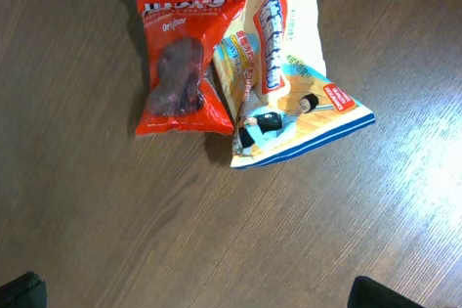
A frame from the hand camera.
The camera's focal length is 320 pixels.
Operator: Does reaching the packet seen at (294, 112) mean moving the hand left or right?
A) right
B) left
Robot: A
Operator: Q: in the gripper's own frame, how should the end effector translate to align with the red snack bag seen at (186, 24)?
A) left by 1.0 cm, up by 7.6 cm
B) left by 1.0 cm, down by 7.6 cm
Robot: A
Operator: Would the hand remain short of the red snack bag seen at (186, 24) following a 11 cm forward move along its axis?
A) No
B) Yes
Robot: B
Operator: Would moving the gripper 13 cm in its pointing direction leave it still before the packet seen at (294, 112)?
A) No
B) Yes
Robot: B
